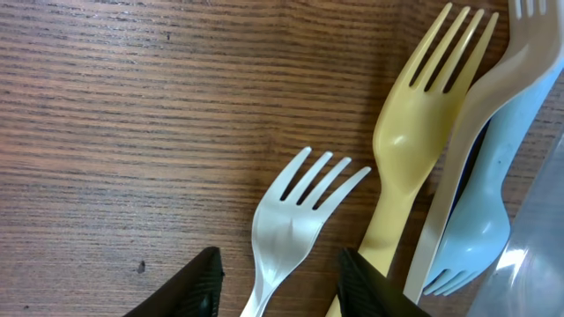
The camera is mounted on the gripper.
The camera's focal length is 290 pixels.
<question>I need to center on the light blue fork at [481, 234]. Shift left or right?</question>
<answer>Right.</answer>
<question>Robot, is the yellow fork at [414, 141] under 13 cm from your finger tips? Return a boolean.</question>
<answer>True</answer>
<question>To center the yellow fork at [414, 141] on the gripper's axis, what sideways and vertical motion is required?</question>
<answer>Right 4.6 cm, up 3.5 cm.</answer>
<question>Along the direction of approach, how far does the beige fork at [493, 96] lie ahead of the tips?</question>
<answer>1.7 cm.</answer>
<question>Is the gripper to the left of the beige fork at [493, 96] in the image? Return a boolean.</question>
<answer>True</answer>
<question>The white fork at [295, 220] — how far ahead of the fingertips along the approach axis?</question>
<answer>1.7 cm.</answer>
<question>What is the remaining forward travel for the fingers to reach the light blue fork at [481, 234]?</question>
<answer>1.4 cm.</answer>
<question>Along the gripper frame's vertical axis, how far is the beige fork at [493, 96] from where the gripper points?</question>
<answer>Up 5.1 cm.</answer>
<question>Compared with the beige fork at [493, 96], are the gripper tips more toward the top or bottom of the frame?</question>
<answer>Bottom.</answer>
